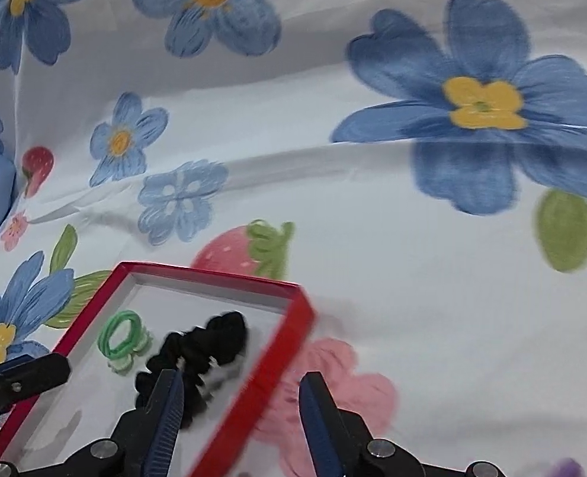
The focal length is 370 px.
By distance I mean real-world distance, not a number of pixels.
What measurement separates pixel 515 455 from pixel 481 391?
3.8cm

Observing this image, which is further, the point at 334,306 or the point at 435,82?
the point at 435,82

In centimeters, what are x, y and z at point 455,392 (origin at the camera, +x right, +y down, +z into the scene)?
(8.3, 7.2, 15.6)

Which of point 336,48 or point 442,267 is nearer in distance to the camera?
point 442,267

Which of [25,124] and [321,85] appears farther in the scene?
[25,124]

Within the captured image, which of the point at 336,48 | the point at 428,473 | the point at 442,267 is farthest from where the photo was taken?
the point at 336,48

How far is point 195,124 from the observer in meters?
0.40

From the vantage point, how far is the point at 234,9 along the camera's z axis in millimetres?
335

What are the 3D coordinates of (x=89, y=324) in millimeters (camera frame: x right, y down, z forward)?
(-190, 78, 296)

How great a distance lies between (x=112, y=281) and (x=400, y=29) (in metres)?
0.38

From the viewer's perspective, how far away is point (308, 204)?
28.6 cm

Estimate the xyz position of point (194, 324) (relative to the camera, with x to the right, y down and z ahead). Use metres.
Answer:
(-0.073, 0.063, 0.258)

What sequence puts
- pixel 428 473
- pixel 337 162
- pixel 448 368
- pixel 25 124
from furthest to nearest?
pixel 25 124 → pixel 337 162 → pixel 448 368 → pixel 428 473

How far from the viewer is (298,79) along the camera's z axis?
1.198ft

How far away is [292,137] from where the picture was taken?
0.34 m

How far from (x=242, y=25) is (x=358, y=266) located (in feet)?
0.94

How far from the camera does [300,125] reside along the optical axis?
0.35 metres

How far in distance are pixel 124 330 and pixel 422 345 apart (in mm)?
235

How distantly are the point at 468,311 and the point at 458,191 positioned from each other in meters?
0.10

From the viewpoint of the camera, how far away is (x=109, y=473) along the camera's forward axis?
2.36 inches

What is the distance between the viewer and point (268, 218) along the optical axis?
0.29 m

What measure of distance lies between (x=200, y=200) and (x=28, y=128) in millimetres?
418

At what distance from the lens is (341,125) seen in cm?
33.5
